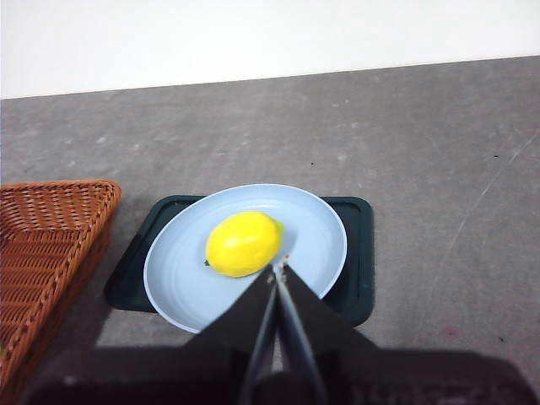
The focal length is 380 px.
> Distance from camera to the point at column 511, row 38: does it exceed 93 cm? True or false?
false
> the depth at the point at column 351, row 234 in centimeters?
40 cm
> Say the depth of the point at column 7, row 381. (Unit: centimeters)
28 cm
> distance from camera to the point at column 68, row 58 in centimeters?
78 cm
> Estimate how far from the lens the point at column 375, row 369 is. (Unit: centimeters)
5 cm
> I want to know how far the point at column 516, row 57 is from the camera. (Unit: centimeters)
66 cm
